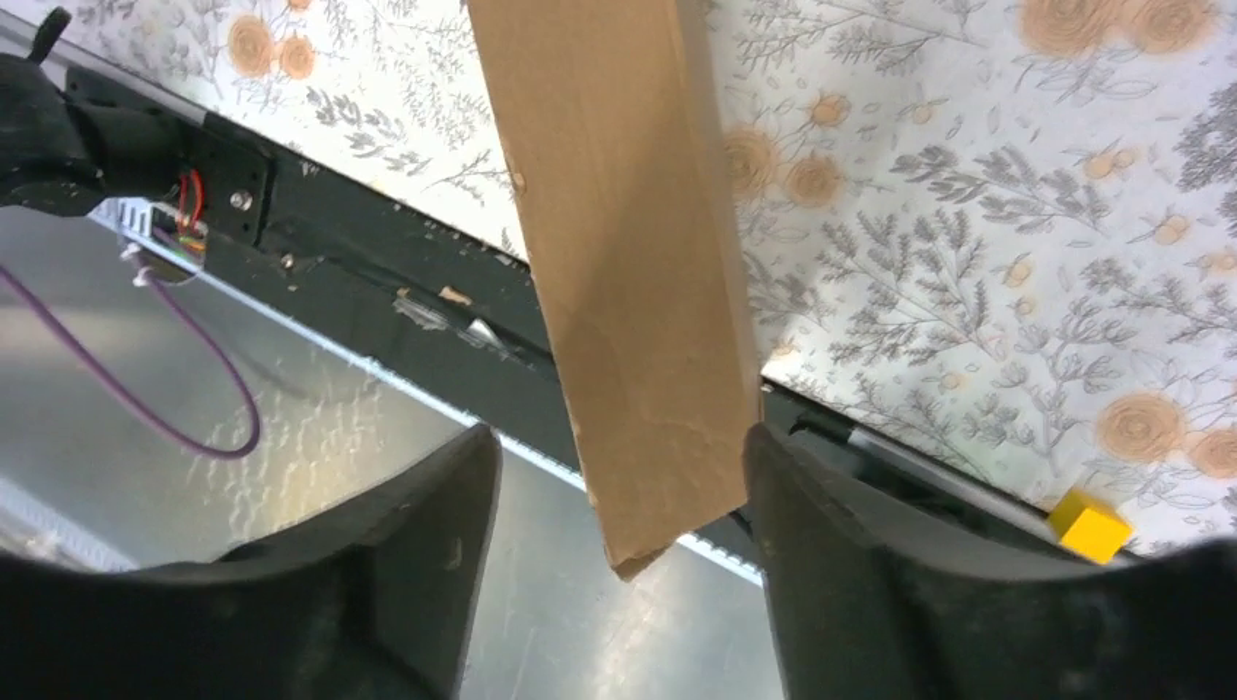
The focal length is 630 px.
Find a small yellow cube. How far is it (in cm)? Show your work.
Location: (1088, 525)
Endpoints: (1070, 548), (1106, 504)
Apparent size = sqrt((1106 - 1070)**2 + (548 - 504)**2) = 57 px
Real size ~ 3.0 cm
Distance from the camera = focal length * real size / apparent size = 630 * 3.0 / 57 = 33.2 cm
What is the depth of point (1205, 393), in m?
0.324
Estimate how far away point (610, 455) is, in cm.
20.0
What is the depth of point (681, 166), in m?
0.194
